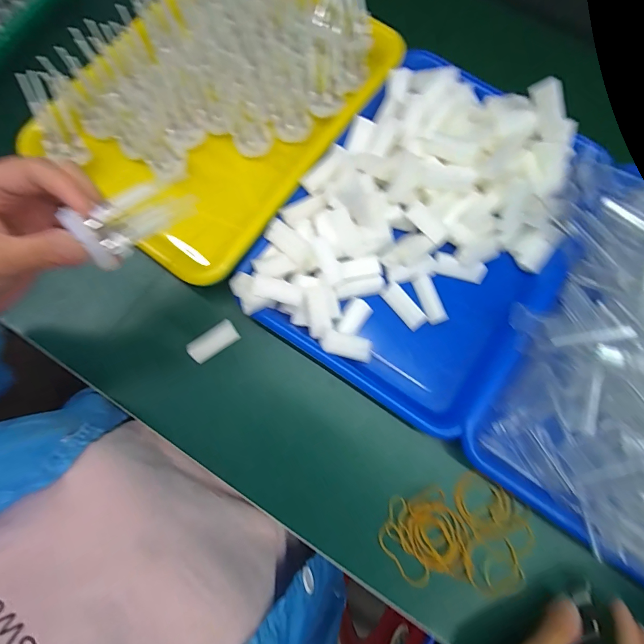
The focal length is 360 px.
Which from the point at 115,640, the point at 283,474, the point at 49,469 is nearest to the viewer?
the point at 115,640

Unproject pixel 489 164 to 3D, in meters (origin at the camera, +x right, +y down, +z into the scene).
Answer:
(0.152, -0.143, 0.327)

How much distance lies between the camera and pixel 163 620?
0.194 m

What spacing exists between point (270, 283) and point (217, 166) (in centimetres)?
15.8

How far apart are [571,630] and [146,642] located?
30.3 cm

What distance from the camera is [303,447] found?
36.7 cm

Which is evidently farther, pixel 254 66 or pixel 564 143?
pixel 254 66

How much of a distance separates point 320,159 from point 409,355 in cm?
20.6

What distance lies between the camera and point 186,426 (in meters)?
0.353

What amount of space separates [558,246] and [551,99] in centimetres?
12.6

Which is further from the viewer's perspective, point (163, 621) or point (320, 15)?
point (320, 15)

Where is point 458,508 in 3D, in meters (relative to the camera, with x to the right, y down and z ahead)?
(0.122, 0.165, 0.319)

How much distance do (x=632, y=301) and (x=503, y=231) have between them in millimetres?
120

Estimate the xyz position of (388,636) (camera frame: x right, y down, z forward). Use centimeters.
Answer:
(10.7, 50.5, 57.7)

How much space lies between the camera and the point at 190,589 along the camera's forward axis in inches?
8.37

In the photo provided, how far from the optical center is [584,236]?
1.020ft

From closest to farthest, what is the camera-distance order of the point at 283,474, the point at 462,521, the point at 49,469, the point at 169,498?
the point at 49,469, the point at 169,498, the point at 462,521, the point at 283,474

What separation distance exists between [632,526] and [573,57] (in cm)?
202.5

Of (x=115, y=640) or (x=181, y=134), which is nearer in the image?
(x=115, y=640)

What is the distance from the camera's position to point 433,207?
34.7 centimetres

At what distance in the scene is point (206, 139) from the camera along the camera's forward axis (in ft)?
1.228

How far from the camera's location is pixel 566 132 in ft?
1.055

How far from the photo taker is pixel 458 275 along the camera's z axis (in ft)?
1.145
